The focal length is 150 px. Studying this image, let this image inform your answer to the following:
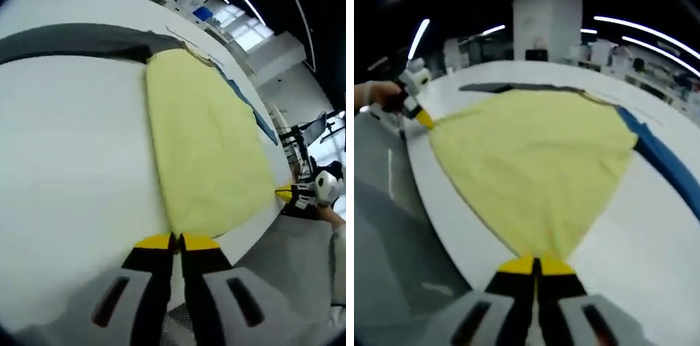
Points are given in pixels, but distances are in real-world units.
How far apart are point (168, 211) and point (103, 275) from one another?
3.19 inches

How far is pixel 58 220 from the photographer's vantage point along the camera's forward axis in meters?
0.080

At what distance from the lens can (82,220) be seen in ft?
0.298

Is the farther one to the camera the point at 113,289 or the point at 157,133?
the point at 157,133

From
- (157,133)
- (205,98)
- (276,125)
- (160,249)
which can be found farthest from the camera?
(276,125)

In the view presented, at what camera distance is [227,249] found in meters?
0.170

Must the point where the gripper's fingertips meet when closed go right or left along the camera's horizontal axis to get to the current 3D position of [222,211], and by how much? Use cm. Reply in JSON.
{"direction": "right", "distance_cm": 6.2}

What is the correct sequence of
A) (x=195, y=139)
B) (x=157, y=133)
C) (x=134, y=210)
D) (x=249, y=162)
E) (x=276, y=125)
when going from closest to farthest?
1. (x=134, y=210)
2. (x=157, y=133)
3. (x=195, y=139)
4. (x=249, y=162)
5. (x=276, y=125)

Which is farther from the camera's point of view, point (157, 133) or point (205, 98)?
point (205, 98)

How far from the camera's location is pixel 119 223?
0.352 feet

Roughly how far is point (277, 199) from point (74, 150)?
454mm

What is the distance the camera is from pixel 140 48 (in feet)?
0.546

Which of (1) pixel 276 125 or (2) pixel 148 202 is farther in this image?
(1) pixel 276 125

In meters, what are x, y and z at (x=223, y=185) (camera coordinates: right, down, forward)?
(0.068, 0.017, 0.197)

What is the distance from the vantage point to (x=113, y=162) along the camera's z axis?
119mm

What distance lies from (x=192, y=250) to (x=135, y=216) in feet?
0.183

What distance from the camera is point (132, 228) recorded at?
11.3 cm

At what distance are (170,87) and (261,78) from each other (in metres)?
4.765

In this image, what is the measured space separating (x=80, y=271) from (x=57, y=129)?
0.111 meters

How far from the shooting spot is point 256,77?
3218mm

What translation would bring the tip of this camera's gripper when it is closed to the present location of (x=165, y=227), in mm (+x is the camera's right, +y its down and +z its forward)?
(-6, 2, 5)

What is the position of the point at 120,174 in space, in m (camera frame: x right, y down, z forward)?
(-0.044, 0.001, 0.120)

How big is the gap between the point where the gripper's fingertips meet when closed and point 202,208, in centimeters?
4.8

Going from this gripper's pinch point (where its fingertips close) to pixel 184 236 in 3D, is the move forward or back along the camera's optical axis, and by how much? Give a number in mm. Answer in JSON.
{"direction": "back", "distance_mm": 20}

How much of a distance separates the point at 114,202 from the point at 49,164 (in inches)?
2.38

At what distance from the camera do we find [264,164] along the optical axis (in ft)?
1.136

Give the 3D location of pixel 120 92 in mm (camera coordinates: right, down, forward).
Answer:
(-59, -89, 143)
